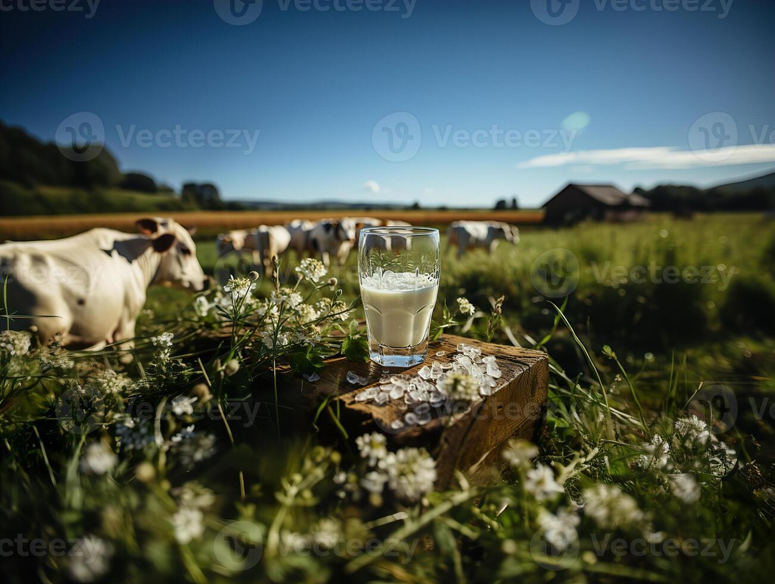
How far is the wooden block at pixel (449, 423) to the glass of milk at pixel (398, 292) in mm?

That's roughly 138 millimeters.

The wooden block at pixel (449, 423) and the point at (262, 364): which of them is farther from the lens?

The point at (262, 364) is further away.

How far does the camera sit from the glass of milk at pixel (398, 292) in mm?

About 513 millimeters from the camera.

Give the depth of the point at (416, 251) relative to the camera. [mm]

Somewhere near 520 millimeters.

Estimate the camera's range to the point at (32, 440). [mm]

Roughly 511 millimeters from the viewpoint.

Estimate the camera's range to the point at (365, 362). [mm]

Looks like 549 millimeters.

